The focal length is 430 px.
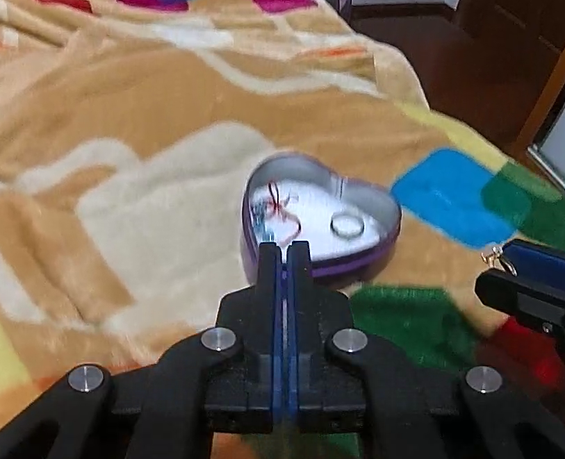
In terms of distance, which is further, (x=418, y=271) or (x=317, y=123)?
(x=317, y=123)

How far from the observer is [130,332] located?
220mm

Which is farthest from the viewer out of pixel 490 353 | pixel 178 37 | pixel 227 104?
pixel 178 37

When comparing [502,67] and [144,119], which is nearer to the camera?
[144,119]

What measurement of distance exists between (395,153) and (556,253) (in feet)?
0.650

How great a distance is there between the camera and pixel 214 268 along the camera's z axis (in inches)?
10.31

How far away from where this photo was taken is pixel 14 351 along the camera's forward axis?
0.555 feet

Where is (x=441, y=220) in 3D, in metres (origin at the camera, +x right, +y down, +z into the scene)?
(0.118, -0.004, 0.304)

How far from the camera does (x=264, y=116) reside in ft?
1.144

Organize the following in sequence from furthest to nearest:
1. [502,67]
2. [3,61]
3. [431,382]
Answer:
1. [502,67]
2. [3,61]
3. [431,382]

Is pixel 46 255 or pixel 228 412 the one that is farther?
pixel 46 255

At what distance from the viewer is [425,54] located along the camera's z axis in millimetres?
1716

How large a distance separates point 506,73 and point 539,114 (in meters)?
0.779

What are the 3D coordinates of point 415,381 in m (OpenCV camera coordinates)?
(0.024, 0.029, 0.073)

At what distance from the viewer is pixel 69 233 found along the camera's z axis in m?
0.252

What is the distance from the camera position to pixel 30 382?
0.164 metres

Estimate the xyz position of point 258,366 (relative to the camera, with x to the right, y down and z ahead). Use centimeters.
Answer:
(-0.5, 2.7, 8.2)

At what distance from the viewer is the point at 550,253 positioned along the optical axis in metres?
0.167

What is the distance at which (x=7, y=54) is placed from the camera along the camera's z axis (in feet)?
1.295

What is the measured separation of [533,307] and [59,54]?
0.457 metres

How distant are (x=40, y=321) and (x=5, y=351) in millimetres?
38

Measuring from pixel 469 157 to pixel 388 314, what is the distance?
19.4 centimetres

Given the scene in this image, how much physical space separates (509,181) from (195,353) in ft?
1.157
